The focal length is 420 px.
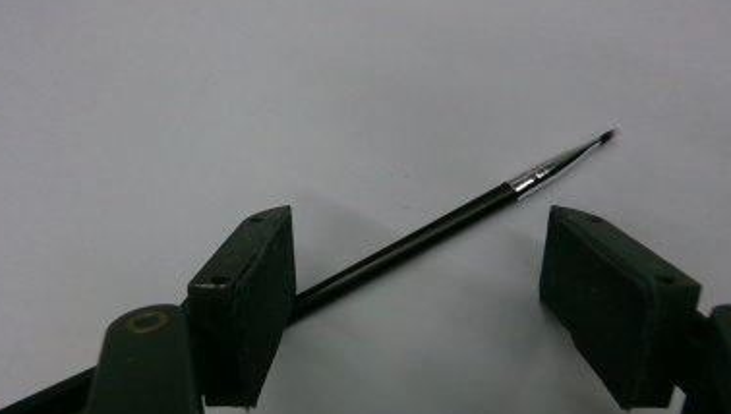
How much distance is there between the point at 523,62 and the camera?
0.432ft

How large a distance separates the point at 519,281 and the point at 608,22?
95 mm

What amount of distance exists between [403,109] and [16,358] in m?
0.122

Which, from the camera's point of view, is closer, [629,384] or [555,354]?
[629,384]

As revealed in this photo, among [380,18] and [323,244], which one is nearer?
[323,244]

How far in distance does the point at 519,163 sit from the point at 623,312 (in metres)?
0.061

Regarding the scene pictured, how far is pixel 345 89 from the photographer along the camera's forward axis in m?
0.133

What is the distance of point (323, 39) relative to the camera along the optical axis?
0.465 ft

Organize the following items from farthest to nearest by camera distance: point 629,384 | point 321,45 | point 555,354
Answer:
1. point 321,45
2. point 555,354
3. point 629,384

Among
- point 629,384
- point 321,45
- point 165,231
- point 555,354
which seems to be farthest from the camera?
point 321,45

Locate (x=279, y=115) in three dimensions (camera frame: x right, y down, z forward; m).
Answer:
(-0.026, -0.028, 0.131)

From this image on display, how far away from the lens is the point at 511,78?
5.10 inches

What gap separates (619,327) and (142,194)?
12.3 centimetres

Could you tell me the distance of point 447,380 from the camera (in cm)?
9.8

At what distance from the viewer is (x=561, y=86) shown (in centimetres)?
12.7

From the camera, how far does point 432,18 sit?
0.142 metres

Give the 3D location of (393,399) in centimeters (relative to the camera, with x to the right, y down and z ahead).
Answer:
(0.7, 4.5, 9.7)

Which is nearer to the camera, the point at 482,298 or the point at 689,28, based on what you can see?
the point at 482,298

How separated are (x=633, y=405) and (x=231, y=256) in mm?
69

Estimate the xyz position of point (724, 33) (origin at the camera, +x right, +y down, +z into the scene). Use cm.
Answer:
(11.5, -5.6, 13.0)

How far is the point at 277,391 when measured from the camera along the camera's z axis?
10.0 centimetres

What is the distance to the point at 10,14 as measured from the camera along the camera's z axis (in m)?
0.158

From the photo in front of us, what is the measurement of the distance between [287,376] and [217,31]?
11.5 cm
